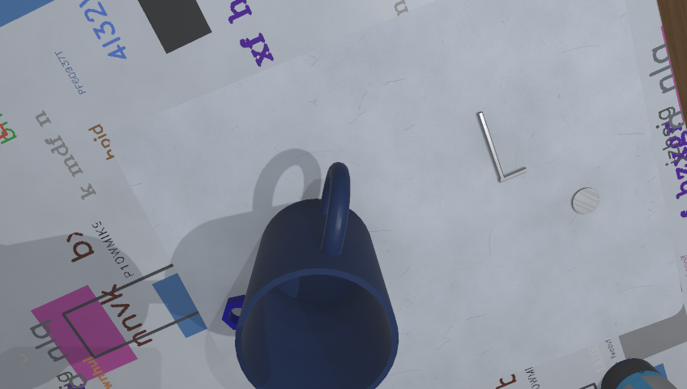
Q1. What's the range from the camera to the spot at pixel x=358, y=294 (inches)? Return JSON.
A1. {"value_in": 12.4}

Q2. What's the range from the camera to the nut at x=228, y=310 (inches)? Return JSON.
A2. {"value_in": 12.7}

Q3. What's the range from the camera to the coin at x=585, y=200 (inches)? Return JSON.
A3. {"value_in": 12.7}

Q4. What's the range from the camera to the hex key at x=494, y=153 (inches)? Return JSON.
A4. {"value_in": 12.2}

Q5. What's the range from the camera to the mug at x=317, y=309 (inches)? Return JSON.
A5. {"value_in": 12.6}

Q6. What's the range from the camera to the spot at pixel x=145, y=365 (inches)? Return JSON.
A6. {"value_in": 13.4}

